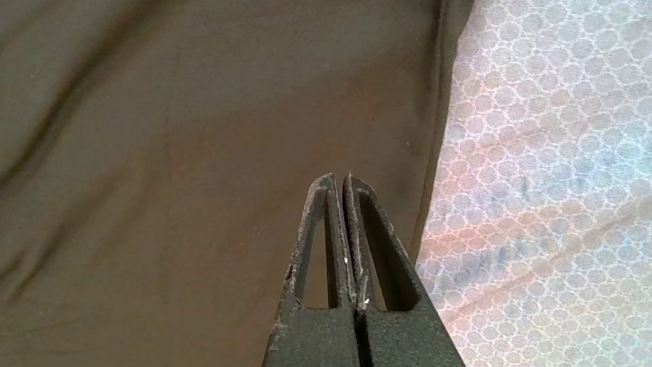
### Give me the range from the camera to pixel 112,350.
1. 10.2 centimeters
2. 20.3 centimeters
2

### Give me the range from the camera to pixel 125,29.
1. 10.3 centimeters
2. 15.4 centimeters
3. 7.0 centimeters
2

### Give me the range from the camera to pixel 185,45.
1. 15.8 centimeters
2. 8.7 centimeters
1

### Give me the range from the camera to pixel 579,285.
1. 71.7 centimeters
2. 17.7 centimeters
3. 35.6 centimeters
2

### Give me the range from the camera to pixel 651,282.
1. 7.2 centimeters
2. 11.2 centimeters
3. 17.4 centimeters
3

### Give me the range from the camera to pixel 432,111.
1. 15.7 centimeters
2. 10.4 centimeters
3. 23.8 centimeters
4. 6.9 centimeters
1

